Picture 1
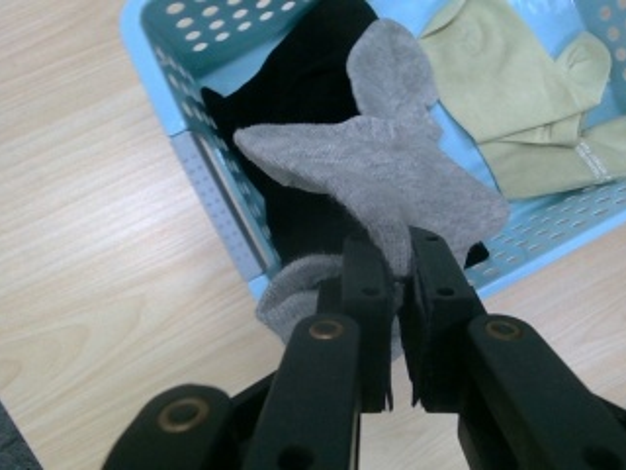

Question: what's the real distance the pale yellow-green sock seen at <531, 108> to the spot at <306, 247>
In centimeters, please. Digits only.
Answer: 18.1

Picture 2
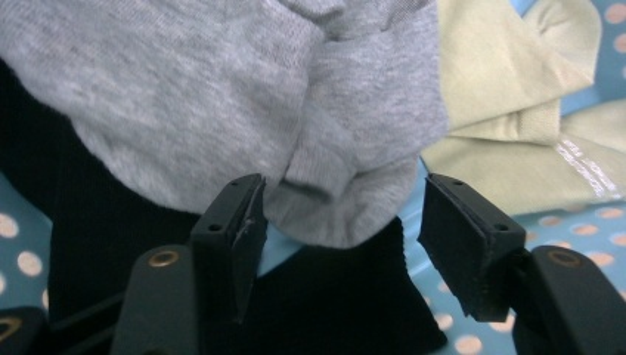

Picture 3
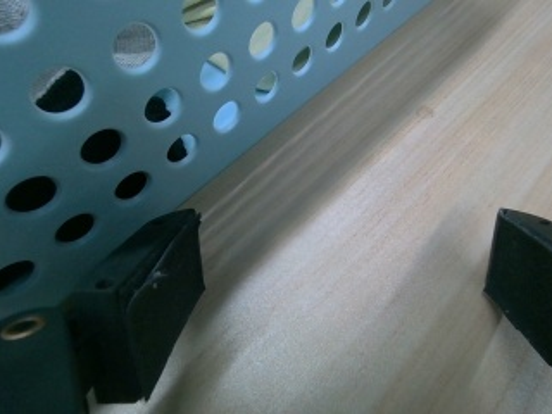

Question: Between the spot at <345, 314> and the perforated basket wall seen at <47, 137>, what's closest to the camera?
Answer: perforated basket wall seen at <47, 137>

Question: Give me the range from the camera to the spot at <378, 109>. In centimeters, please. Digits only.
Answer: 13.1

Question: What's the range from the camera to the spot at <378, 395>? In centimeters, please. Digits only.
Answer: 8.8

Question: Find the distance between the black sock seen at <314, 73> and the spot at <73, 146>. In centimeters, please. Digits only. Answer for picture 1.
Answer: 16.3

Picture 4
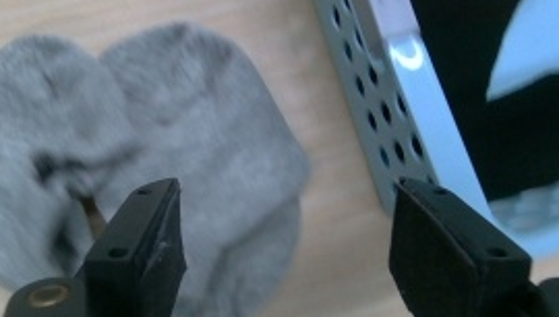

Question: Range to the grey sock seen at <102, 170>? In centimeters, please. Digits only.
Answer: 17.7

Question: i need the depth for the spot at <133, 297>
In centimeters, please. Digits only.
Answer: 7.0

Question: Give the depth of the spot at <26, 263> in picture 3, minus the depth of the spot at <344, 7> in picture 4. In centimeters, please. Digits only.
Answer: -9.0

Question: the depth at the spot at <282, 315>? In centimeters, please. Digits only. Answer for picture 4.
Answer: 19.1

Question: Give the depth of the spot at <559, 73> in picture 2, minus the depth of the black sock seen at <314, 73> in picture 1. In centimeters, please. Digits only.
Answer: -12.6

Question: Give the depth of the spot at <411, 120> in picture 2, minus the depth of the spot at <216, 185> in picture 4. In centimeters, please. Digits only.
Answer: -6.1

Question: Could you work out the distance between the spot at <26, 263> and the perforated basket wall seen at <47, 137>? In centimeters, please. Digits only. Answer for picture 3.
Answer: 3.2

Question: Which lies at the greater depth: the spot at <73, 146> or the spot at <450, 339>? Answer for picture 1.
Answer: spot at <73, 146>

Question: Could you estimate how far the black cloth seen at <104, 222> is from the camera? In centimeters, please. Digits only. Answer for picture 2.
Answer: 11.7

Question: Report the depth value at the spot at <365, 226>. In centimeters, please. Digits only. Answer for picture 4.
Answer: 20.2

